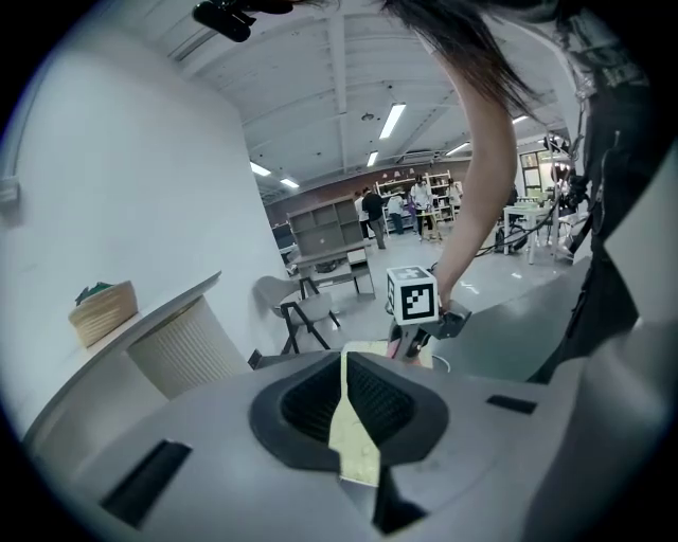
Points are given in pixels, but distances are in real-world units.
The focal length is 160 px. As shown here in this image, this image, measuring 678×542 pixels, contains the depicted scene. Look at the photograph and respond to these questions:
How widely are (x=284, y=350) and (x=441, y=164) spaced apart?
6.79 meters

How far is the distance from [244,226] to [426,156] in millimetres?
5990

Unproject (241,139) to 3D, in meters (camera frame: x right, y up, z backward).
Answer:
(-1.155, 1.544, -1.354)

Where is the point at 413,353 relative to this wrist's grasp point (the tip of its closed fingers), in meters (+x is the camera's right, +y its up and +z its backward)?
(0.121, -0.091, -0.139)

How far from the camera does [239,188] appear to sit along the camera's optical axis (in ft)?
4.27

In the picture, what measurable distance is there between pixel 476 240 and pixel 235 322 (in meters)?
1.27

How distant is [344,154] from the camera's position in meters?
3.64

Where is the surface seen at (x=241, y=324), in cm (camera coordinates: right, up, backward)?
(-71.0, -37.9, -100.4)

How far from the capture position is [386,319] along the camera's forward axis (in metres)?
1.63

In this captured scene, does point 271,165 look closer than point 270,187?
Yes

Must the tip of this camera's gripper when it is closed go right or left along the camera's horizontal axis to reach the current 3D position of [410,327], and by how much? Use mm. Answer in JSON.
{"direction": "right", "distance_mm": 109}

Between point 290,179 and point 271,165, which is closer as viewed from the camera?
point 271,165

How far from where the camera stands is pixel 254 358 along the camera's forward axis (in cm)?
102.3

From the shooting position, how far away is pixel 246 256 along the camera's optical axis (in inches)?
49.45

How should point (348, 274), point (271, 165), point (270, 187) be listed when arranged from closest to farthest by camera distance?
point (348, 274) < point (271, 165) < point (270, 187)

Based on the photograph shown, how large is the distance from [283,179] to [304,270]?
11.353 feet

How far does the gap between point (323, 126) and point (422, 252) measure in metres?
3.18

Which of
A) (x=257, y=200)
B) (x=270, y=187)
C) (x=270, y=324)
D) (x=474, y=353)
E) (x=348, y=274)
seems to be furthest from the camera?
(x=270, y=187)

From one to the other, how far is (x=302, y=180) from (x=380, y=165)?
259.8 cm

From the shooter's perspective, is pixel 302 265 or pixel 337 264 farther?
pixel 337 264

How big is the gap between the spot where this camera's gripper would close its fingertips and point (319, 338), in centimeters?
118.7

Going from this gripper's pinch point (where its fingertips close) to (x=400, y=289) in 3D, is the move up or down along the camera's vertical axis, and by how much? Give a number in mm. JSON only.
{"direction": "up", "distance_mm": 27}

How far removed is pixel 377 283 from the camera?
241.7 cm

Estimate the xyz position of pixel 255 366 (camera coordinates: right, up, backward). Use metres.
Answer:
(-0.625, -0.706, -0.996)

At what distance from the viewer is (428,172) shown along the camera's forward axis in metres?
4.50

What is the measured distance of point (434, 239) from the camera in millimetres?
3484

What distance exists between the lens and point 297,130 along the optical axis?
7.517 feet
